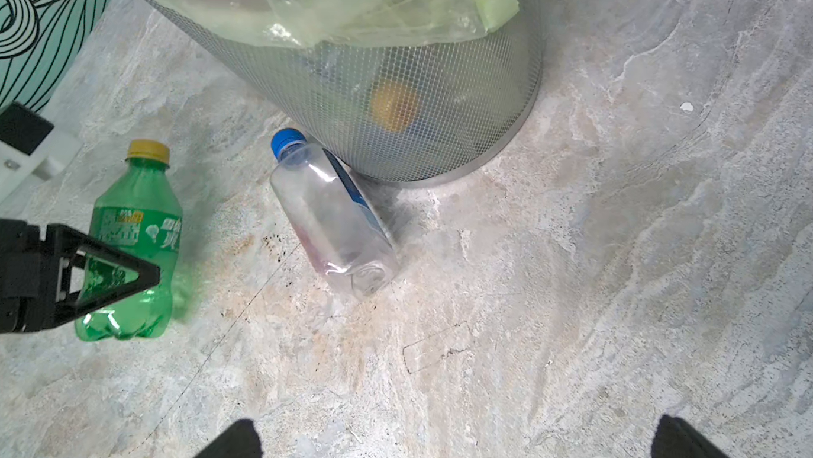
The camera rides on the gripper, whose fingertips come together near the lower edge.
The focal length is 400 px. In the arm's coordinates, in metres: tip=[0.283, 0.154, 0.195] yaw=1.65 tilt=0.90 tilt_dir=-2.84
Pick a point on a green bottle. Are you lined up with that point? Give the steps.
Green bottle: pixel (134, 238)
Going straight down, the gripper lands at: (527, 413)
Error right in the image ≈ -0.293 m
Error up in the image ≈ 0.120 m
Image right, in the arm's axes = (cos(yaw), sin(yaw)) = (cos(1.65), sin(1.65)) = (-0.079, 0.997)
Image up, in the arm's axes = (-sin(yaw), cos(yaw)) = (-0.997, -0.079)
Move = error right × image right + error up × image up = -0.293 × (-0.079, 0.997) + 0.120 × (-0.997, -0.079) = (-0.096, -0.302) m
New position = tip + move = (0.283, 0.154) + (-0.096, -0.302) = (0.187, -0.148) m
Distance to move = √((-0.096)² + (-0.302)²) = 0.317 m
Lined up (within 0.02 m)? 0.317 ≥ 0.02, so no
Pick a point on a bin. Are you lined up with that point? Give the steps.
Bin: pixel (455, 66)
Going straight down, the gripper lands at: (527, 413)
Error right in the image ≈ -0.016 m
Error up in the image ≈ 0.169 m
Image right, in the arm's axes = (cos(yaw), sin(yaw)) = (cos(1.65), sin(1.65)) = (-0.079, 0.997)
Image up, in the arm's axes = (-sin(yaw), cos(yaw)) = (-0.997, -0.079)
Move = error right × image right + error up × image up = -0.016 × (-0.079, 0.997) + 0.169 × (-0.997, -0.079) = (-0.167, -0.029) m
New position = tip + move = (0.283, 0.154) + (-0.167, -0.029) = (0.116, 0.125) m
Distance to move = √((-0.167)² + (-0.029)²) = 0.169 m
Lined up (within 0.02 m)? 0.169 ≥ 0.02, so no
